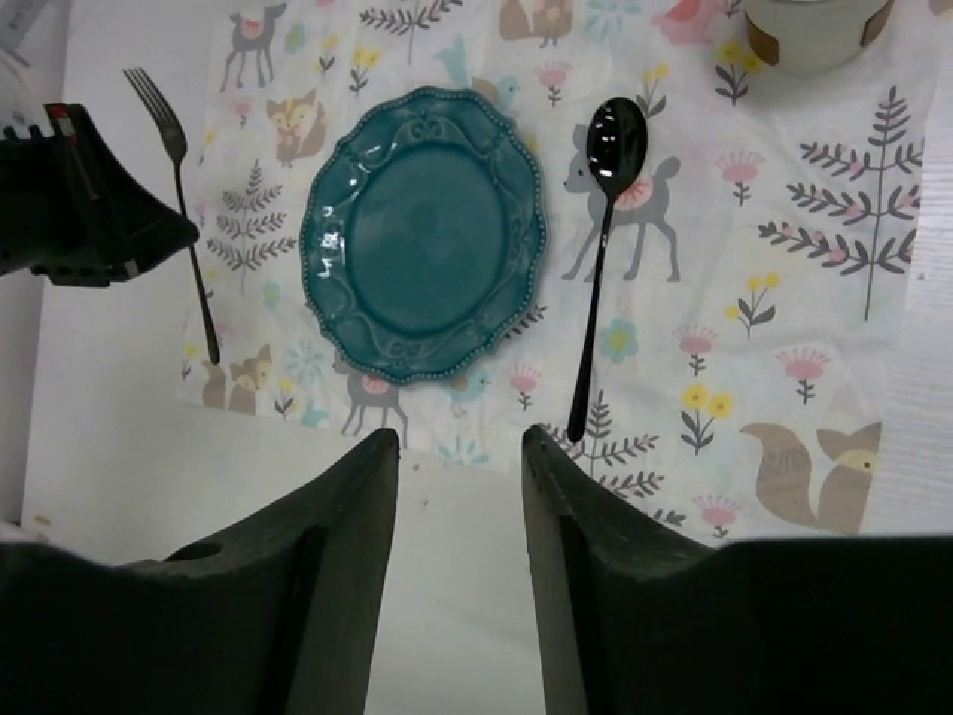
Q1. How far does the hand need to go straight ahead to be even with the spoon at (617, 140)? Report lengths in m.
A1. 0.238 meters

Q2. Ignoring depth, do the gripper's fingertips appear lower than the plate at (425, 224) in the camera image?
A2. yes

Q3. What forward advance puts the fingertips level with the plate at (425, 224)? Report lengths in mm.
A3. 264 millimeters

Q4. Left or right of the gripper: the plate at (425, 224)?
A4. left

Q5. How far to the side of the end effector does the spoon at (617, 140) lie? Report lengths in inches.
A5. right by 3.4 inches

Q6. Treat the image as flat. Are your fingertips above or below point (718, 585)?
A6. above

